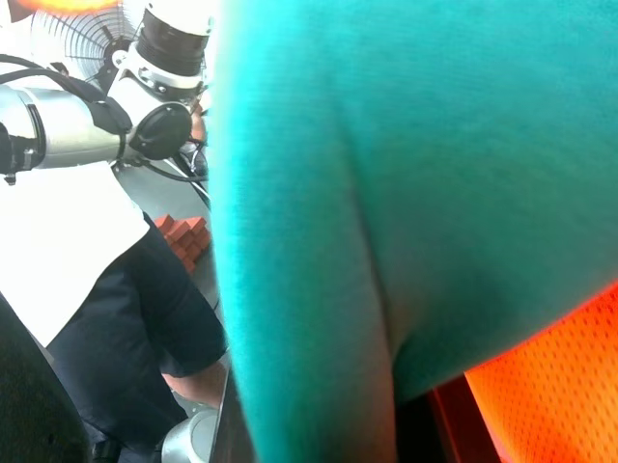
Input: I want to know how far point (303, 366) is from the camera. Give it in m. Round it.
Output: approximately 0.05 meters
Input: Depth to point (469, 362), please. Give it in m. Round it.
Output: approximately 0.06 meters
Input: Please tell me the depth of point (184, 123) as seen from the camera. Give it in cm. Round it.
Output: approximately 35 centimeters
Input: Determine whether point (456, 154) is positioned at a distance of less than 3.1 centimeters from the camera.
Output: no
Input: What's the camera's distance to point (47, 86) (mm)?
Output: approximately 279 millimeters
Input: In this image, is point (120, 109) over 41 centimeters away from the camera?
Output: no
